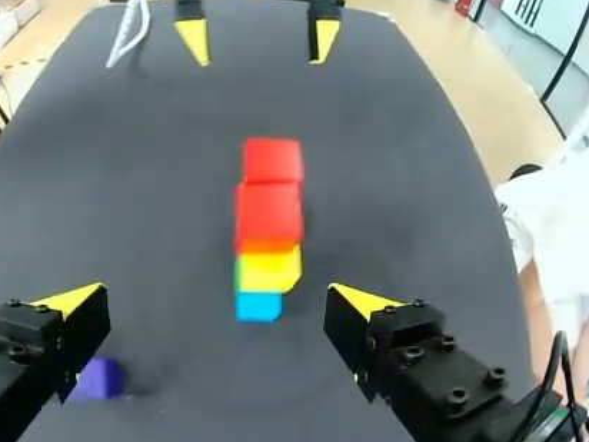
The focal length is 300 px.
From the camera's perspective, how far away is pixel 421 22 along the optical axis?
2.379 meters

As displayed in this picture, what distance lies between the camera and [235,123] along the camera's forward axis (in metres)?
0.320

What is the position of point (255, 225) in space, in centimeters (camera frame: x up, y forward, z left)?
(-0.2, 14.2, 1.8)

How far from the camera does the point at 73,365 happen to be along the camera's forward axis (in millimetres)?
65

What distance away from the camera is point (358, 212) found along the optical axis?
295 mm

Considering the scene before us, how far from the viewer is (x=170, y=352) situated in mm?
205

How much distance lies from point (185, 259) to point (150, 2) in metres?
0.549

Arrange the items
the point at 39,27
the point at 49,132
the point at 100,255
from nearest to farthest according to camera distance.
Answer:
the point at 100,255, the point at 49,132, the point at 39,27

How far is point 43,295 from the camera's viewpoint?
19.4 centimetres

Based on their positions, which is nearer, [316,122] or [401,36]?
[316,122]

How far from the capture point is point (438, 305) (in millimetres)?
265

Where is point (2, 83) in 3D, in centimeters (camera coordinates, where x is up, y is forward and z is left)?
(90.9, 117.3, 197.1)

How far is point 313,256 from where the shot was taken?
0.874ft

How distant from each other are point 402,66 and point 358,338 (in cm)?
49.3

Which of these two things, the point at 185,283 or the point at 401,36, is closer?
the point at 185,283

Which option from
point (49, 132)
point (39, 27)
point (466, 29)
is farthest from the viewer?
point (466, 29)

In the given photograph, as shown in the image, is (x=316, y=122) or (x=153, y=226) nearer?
(x=153, y=226)

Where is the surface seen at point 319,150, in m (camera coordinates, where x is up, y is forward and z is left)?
(0.075, 0.322, -0.028)

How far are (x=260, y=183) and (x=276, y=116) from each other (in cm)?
20.8

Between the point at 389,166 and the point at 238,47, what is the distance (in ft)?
0.912

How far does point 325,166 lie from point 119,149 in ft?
0.729

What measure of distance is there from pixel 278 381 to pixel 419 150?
0.301m

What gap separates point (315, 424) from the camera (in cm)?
20.1
